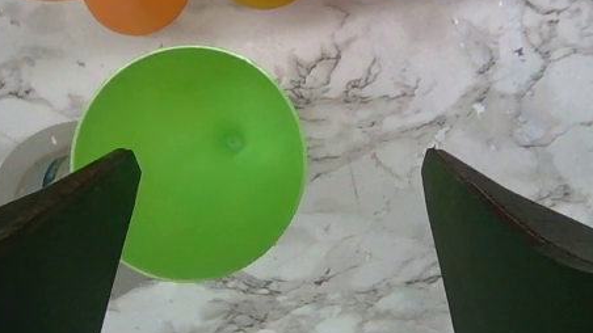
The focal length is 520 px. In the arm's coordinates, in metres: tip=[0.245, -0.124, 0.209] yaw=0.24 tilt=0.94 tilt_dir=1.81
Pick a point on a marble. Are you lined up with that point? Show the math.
Marble: pixel (554, 57)
Where the gripper would land if lowered straight down: (285, 153)
Gap right in the image ~ 0.176 m
Gap up in the image ~ 0.057 m
Image right, in the arm's axes = (cos(yaw), sin(yaw)) = (cos(0.24), sin(0.24)) = (0.971, 0.238)
Image up, in the arm's axes = (-sin(yaw), cos(yaw)) = (-0.238, 0.971)
Move = gap right * image right + gap up * image up = 0.176 * (0.971, 0.238) + 0.057 * (-0.238, 0.971) = (0.157, 0.097) m
Target = tip + move = (0.245, -0.124) + (0.157, 0.097) = (0.402, -0.027) m
Distance to move = sqrt(0.157**2 + 0.097**2) = 0.185 m
Lined up (within 0.02 m)? 0.185 >= 0.02, so no
